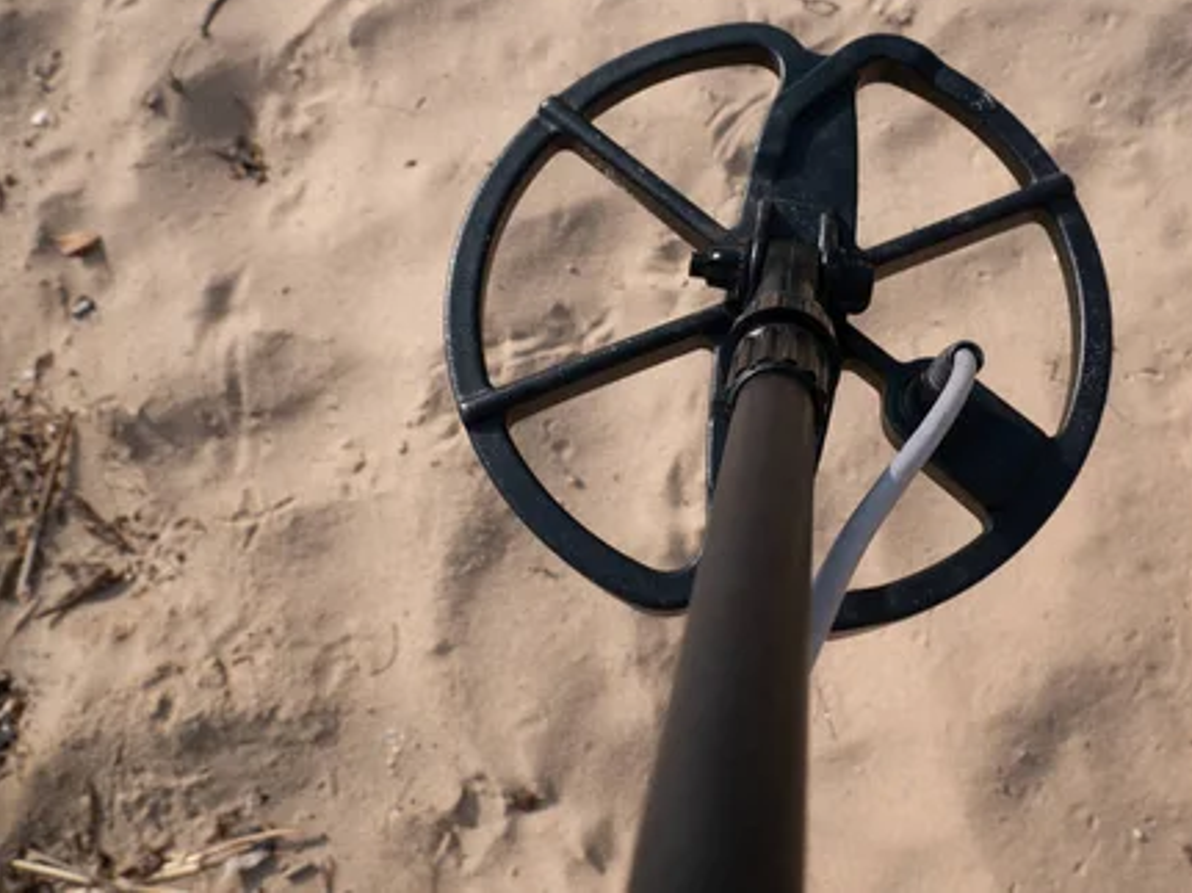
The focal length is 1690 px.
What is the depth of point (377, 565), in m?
1.20
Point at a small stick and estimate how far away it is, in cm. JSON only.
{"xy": [42, 512], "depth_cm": 121.9}
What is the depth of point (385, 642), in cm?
117.7
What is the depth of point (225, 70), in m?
1.37
